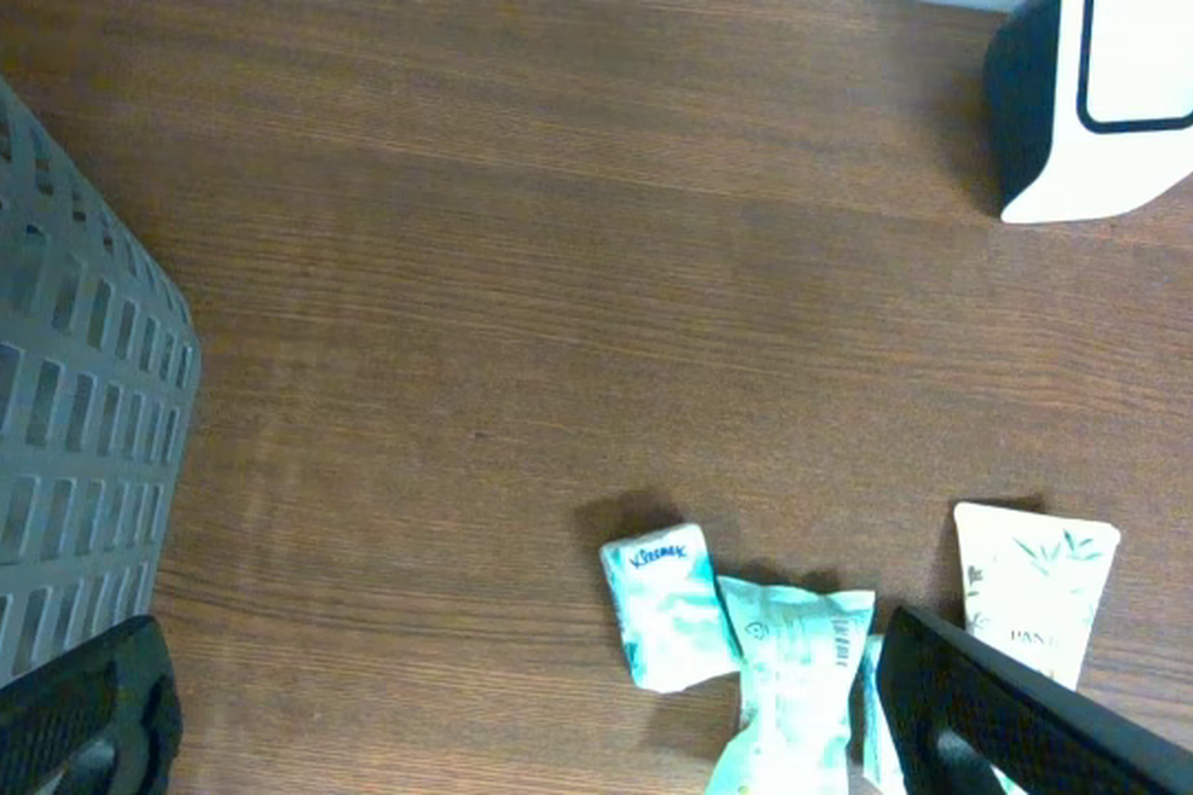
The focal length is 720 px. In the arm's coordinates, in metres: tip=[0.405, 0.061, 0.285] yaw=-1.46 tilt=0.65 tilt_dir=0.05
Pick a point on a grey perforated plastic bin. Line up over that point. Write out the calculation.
Grey perforated plastic bin: at (9, 345)
Going straight down, the gripper lands at: (505, 566)
Gap right in the image ≈ -0.146 m
Gap up in the image ≈ 0.069 m
Image right, in the arm's axes = (cos(yaw), sin(yaw)) = (cos(-1.46), sin(-1.46)) = (0.111, -0.994)
Image up, in the arm's axes = (-sin(yaw), cos(yaw)) = (0.994, 0.111)
Move = gap right × image right + gap up × image up = -0.146 × (0.111, -0.994) + 0.069 × (0.994, 0.111) = (0.052, 0.153) m
New position = tip + move = (0.405, 0.061) + (0.052, 0.153) = (0.457, 0.214) m
Distance to move = √(0.052² + 0.153²) = 0.162 m
Lined up before the move (within 0.02 m)? 0.162 ≥ 0.02, so no
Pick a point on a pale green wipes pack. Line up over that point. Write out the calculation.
Pale green wipes pack: at (800, 630)
Going straight down, the gripper lands at: (505, 566)
Gap right in the image ≈ 0.146 m
Gap up in the image ≈ -0.029 m
Image right, in the arm's axes = (cos(yaw), sin(yaw)) = (cos(-1.46), sin(-1.46)) = (0.111, -0.994)
Image up, in the arm's axes = (-sin(yaw), cos(yaw)) = (0.994, 0.111)
Move = gap right × image right + gap up × image up = 0.146 × (0.111, -0.994) + (-0.029) × (0.994, 0.111) = (-0.013, -0.148) m
New position = tip + move = (0.405, 0.061) + (-0.013, -0.148) = (0.392, -0.087) m
Distance to move = √((-0.013)² + (-0.148)²) = 0.149 m
Lined up before the move (within 0.02 m)? 0.149 ≥ 0.02, so no
